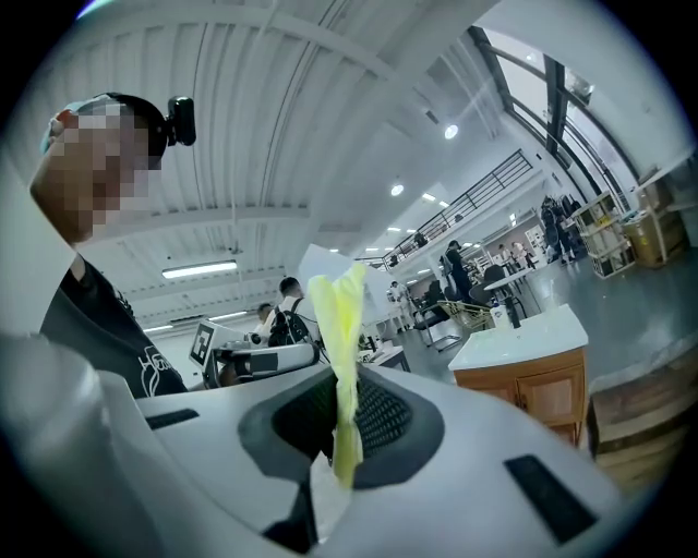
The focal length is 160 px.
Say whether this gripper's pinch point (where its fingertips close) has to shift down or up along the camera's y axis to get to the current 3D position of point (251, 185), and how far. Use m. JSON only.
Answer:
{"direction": "up", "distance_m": 1.158}

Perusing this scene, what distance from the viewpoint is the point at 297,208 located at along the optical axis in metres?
2.196

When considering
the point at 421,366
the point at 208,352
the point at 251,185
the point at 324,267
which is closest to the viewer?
the point at 208,352

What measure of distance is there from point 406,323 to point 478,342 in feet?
13.617

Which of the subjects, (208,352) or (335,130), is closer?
(208,352)

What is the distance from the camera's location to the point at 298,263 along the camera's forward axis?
338.8 cm

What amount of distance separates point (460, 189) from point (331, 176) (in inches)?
221.24

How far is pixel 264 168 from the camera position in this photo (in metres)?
1.474

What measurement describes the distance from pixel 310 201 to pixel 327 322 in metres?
2.462

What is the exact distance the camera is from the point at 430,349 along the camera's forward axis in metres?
2.335

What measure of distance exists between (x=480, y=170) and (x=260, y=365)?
7038mm

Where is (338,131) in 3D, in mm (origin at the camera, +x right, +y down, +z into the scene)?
(-106, -1559, 1364)

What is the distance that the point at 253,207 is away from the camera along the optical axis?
6.081 feet

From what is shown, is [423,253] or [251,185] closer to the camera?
[251,185]

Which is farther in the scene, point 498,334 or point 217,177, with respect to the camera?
point 217,177

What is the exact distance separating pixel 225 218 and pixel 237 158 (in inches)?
28.45

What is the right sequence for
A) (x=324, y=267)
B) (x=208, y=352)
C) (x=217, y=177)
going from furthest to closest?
(x=324, y=267) → (x=217, y=177) → (x=208, y=352)

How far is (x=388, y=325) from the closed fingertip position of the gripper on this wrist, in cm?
487.9

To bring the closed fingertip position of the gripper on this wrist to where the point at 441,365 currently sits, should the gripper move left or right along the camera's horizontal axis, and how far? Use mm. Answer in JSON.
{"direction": "right", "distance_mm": 1057}

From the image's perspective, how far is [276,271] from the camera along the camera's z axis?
363.8 centimetres

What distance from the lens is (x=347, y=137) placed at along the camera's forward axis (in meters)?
1.355

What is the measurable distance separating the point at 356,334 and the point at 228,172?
211.7cm

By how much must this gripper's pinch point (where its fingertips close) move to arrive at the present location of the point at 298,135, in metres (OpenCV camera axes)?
(-0.494, -1.499, 1.179)

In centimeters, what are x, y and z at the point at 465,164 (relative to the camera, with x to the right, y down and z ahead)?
(401.1, -406.0, 428.9)

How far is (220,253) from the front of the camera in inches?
91.43

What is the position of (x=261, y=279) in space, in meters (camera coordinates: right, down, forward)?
(-1.962, -0.042, 3.451)

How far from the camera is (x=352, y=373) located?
85 millimetres
